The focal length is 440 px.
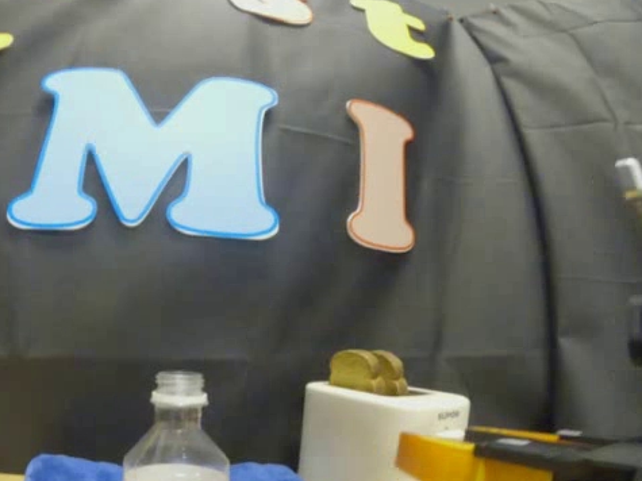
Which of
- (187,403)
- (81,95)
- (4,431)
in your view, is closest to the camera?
(187,403)

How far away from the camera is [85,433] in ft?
1.434

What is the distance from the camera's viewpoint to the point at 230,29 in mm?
740

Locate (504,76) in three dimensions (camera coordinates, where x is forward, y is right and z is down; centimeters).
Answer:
(105.3, 52.3, -54.6)

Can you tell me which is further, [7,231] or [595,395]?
[595,395]

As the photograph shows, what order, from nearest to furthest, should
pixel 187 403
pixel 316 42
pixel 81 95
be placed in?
pixel 187 403 < pixel 81 95 < pixel 316 42

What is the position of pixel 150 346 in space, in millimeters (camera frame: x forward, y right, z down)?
(510, -220, 151)

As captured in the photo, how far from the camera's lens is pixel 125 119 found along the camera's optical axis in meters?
0.591

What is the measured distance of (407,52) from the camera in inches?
37.01

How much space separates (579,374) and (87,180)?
90.9cm

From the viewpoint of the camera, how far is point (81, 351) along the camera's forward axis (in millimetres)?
466

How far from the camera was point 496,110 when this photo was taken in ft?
3.290

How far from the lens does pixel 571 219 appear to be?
2.770ft

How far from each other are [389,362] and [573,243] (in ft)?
1.875

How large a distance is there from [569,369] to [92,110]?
961mm

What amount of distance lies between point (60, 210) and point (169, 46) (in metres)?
0.395

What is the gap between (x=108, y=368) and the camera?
1.564 feet

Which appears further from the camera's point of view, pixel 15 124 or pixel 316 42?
pixel 316 42

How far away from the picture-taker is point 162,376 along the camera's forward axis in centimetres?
21.4

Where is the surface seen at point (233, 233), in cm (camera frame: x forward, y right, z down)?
(61.0, -12.4, -1.4)

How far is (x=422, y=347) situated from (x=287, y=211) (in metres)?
0.341

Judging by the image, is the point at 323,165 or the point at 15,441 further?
the point at 323,165

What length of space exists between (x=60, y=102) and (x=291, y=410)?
0.639 metres
